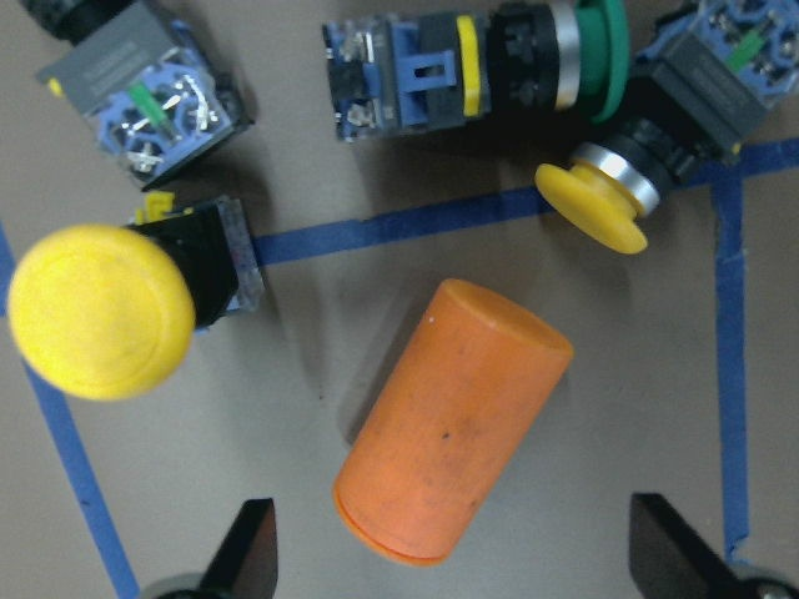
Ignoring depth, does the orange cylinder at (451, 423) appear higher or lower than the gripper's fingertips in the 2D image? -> higher
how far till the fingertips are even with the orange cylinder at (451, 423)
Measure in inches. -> 0.3
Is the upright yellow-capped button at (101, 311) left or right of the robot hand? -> left
